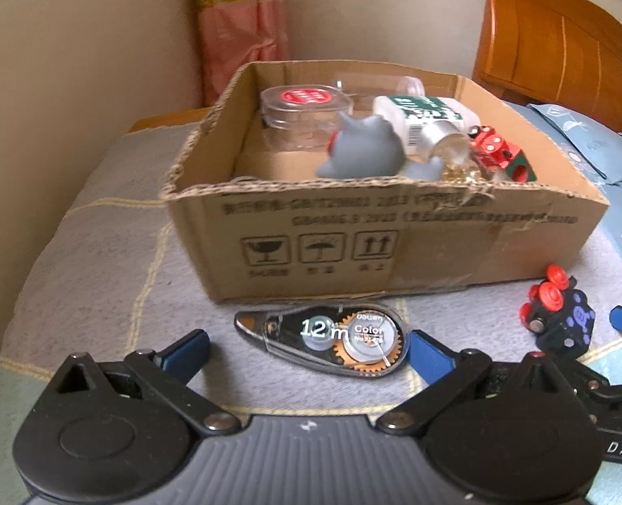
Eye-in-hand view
1. Find a black correction tape dispenser and give the pixel. Answer "NOT_FOUND" if you can't see it.
x=327, y=339
2. distance from camera to pixel x=362, y=322?
136 millimeters
3. Where in the image do you see a cardboard box, and how far from the camera (in mm)? Answer "NOT_FOUND" if you can't see it.
x=393, y=240, 126 millimeters
4. Checking: how far is pixel x=199, y=116 from pixel x=465, y=72?
996 millimeters
